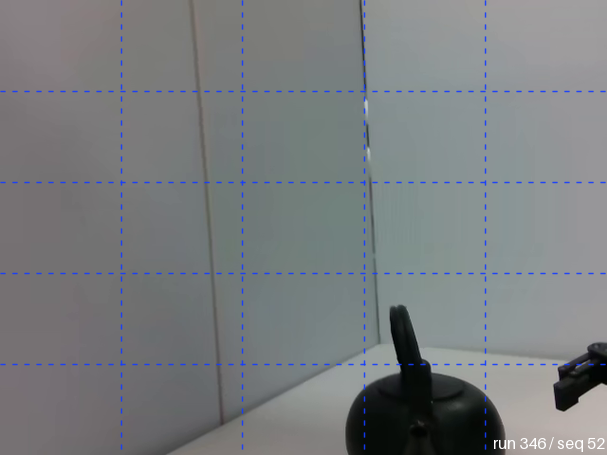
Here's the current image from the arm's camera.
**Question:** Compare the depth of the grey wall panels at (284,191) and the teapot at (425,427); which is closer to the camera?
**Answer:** teapot

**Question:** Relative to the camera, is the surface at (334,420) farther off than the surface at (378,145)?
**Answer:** Nope

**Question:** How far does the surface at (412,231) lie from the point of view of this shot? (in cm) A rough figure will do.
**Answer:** 95

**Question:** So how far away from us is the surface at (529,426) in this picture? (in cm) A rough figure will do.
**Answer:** 61

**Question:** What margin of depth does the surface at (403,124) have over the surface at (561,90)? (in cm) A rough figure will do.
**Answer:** 13

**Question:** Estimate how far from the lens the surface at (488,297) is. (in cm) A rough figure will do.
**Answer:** 90

